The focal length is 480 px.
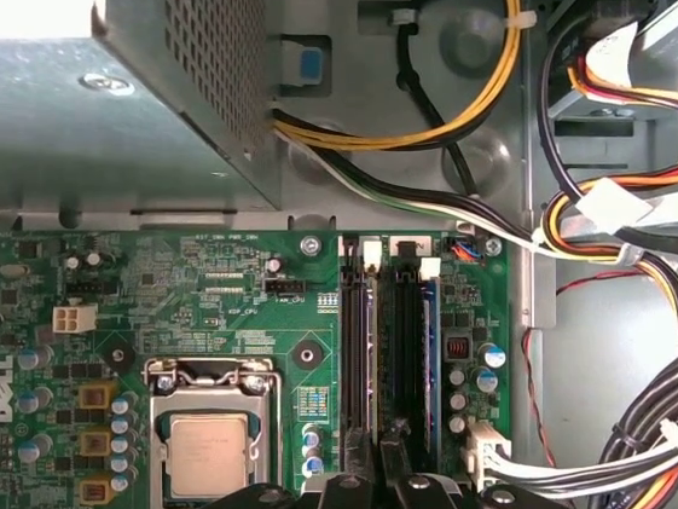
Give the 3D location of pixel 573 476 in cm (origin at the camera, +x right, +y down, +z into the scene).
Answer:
(7.1, 6.7, 14.2)

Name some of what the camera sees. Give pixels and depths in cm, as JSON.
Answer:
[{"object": "perforated metal power supply", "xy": [116, 76], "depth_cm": 6.1}]

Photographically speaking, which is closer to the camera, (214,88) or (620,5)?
(214,88)

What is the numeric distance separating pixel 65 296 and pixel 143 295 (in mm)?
31

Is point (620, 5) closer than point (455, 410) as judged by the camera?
Yes

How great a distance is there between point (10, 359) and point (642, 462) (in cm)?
22.5

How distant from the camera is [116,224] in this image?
7.71 inches

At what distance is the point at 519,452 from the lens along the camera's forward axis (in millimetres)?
193

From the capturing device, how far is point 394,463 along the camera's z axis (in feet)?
0.408

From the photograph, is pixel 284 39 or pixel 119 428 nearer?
pixel 119 428

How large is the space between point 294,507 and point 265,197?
0.098 meters

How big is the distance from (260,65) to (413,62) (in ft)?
0.260

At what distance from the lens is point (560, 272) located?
0.663 ft

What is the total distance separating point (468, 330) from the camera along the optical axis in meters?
0.187

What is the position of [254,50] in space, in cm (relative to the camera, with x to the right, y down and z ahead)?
(-2.5, -6.0, 14.1)

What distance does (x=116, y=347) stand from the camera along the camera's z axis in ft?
0.617

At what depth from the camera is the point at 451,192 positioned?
191 mm

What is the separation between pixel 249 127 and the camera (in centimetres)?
13.4
